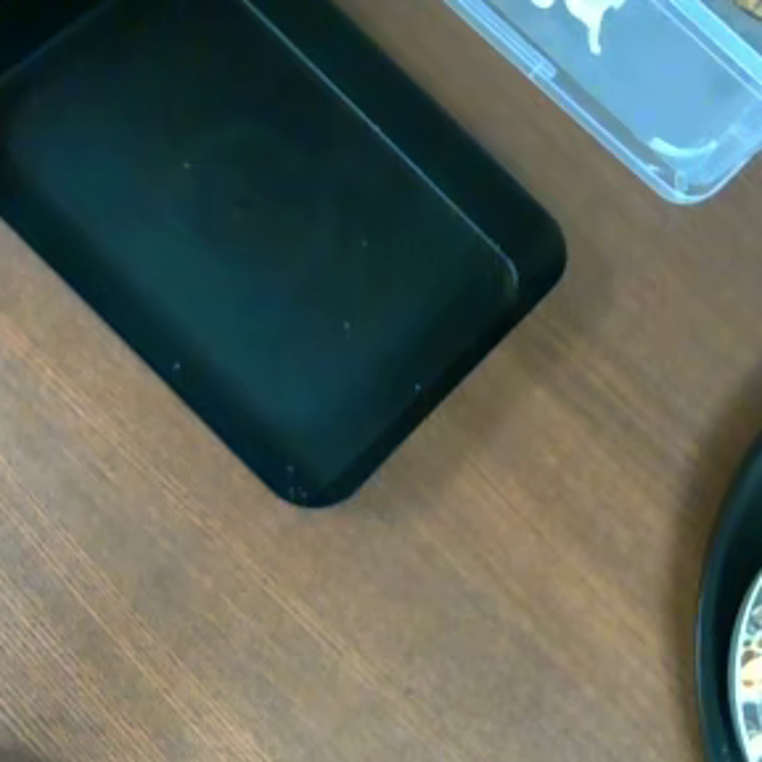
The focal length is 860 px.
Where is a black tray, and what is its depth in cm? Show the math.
Position in the image: (281, 223)
Edge pixels: (95, 308), (366, 37)
Size in the image = √((366 − 95)² + (308 − 37)²) = 383 px
True size ≈ 19.1 cm
Distance from the camera = focal length × true size / size in the image = 860 × 19.1 / 383 = 42.9 cm
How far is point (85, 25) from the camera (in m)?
0.42
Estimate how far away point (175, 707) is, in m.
0.37
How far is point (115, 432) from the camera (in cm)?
38.7
